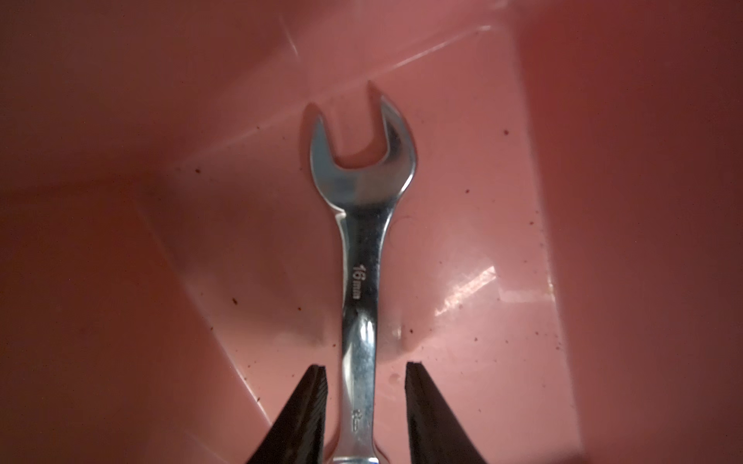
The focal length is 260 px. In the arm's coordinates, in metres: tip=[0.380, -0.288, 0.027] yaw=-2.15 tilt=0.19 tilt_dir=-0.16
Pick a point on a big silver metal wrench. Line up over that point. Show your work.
Big silver metal wrench: pixel (362, 194)
Spot straight below the gripper: (368, 372)
Error right in the picture ≈ -0.002 m
Error up in the picture ≈ 0.062 m
Picture right, in the arm's axes = (cos(yaw), sin(yaw)) = (cos(-2.15), sin(-2.15)) = (-0.547, -0.837)
Picture up, in the arm's axes = (-sin(yaw), cos(yaw)) = (0.837, -0.547)
Move = error right · picture right + error up · picture up = -0.002 · (-0.547, -0.837) + 0.062 · (0.837, -0.547) = (0.053, -0.032) m
New position = tip + move = (0.380, -0.288) + (0.053, -0.032) = (0.433, -0.320) m
Distance to move = √(0.053² + (-0.032)²) = 0.062 m
Lined up before the move (within 0.02 m)? 0.062 ≥ 0.02, so no
